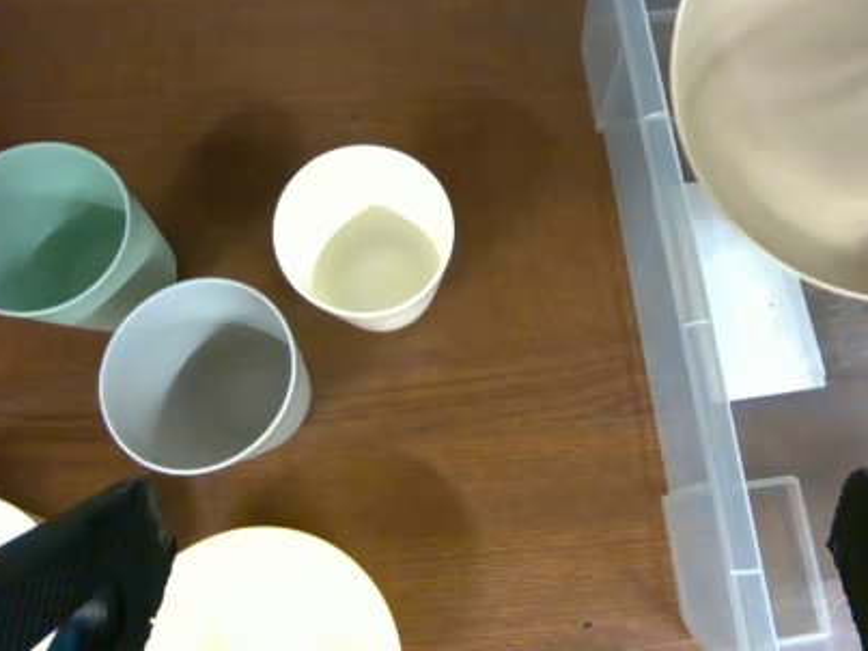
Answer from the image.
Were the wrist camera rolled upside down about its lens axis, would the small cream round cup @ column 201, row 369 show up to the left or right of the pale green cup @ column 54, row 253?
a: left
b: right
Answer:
a
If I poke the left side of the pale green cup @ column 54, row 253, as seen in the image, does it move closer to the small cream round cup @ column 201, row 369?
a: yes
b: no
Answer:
a
